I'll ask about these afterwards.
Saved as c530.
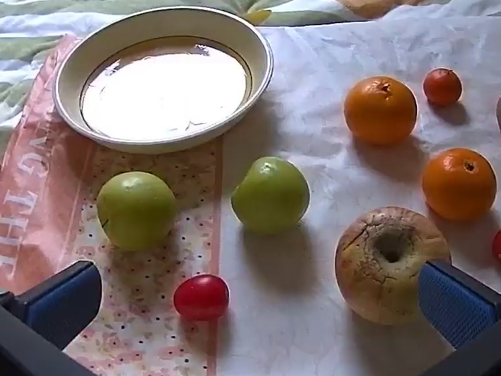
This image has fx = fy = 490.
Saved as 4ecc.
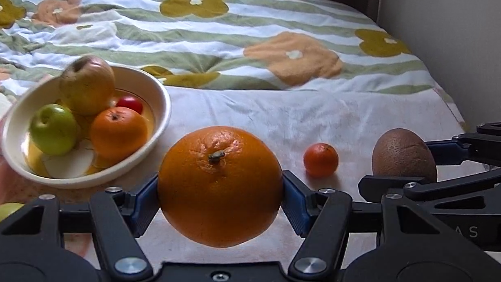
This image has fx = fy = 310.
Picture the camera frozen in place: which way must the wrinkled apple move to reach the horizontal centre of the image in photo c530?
Left.
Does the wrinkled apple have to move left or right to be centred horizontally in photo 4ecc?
Right.
